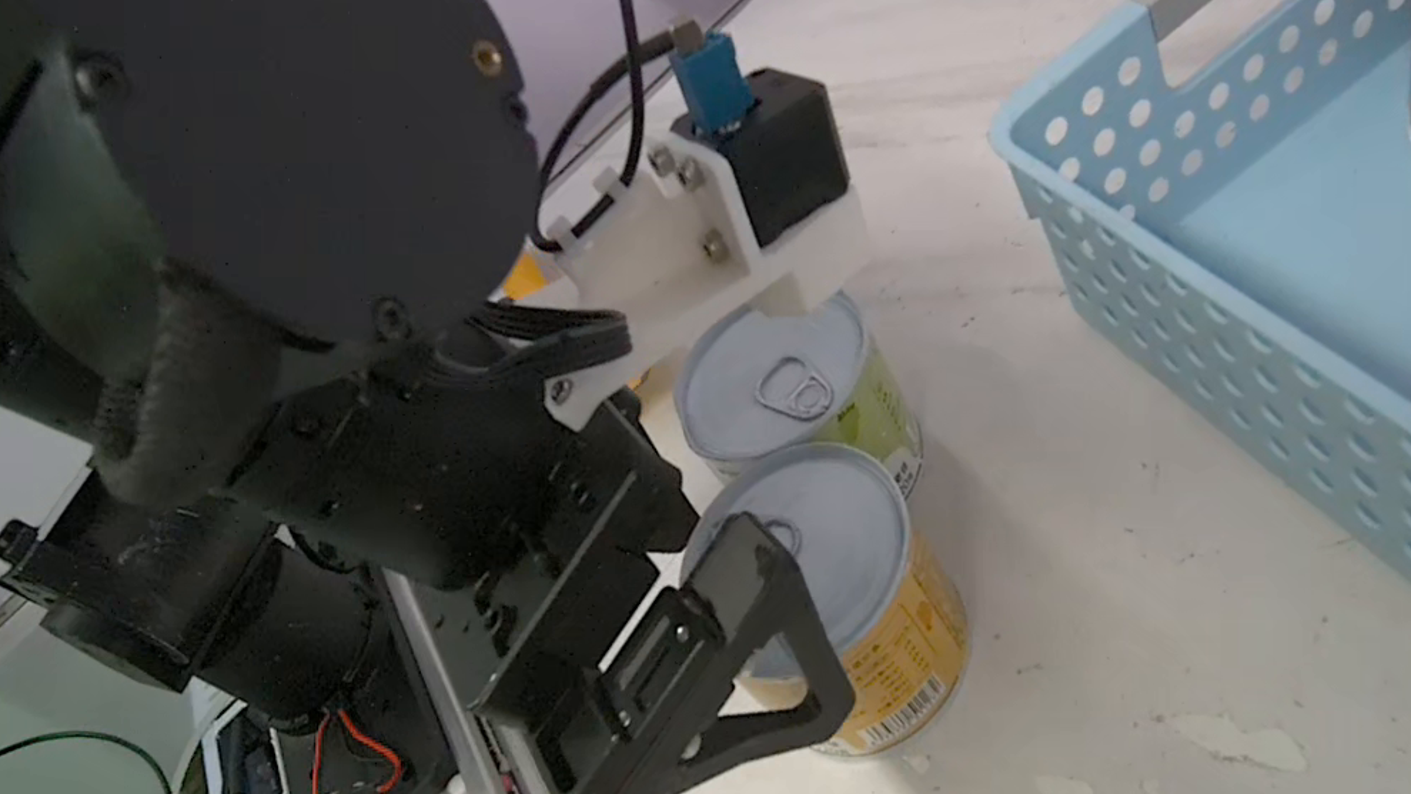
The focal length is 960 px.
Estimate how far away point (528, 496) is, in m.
0.211
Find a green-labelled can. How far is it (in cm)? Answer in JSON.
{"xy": [786, 377], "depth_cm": 33.3}
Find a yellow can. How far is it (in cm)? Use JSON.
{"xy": [825, 501], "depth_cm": 29.5}
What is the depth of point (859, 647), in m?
0.266
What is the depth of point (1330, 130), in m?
0.350
